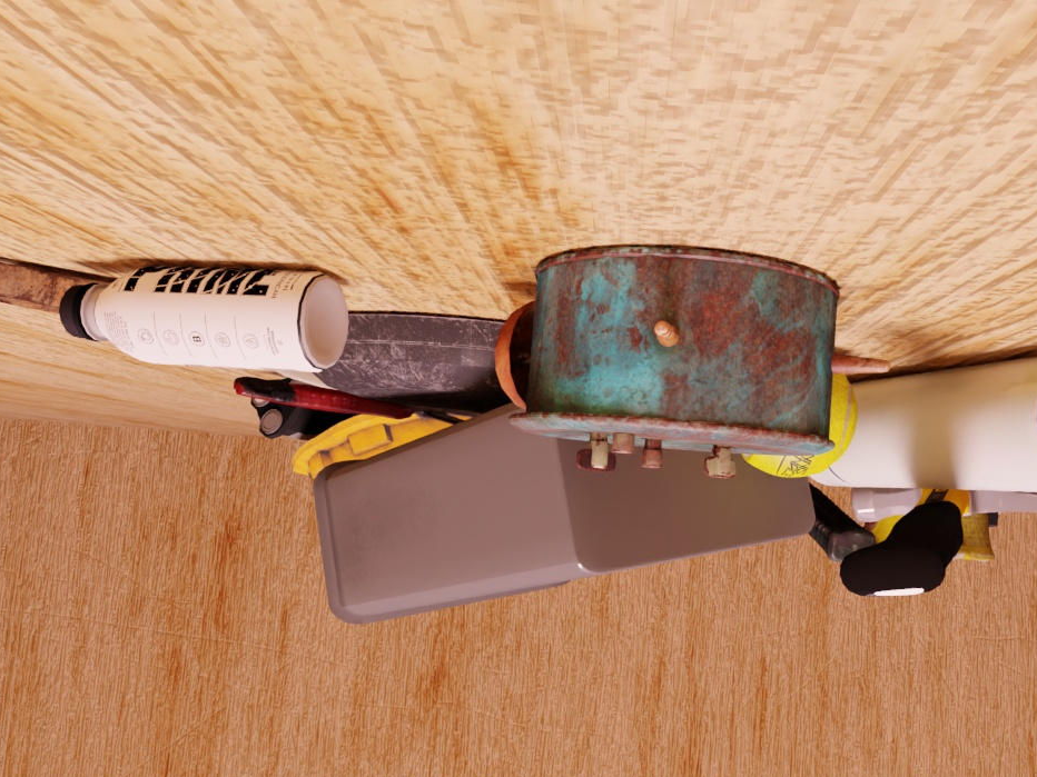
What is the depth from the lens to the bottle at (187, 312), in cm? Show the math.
Edge pixels: (61, 310), (349, 323)
Real size across the view ~ 11.9 cm
Apparent size = sqrt((349 - 61)**2 + (323 - 310)**2) = 288 px
Focal length ~ 1020 px
Depth = focal length * real size / apparent size = 1020 * 11.9 / 288 = 42.1 cm
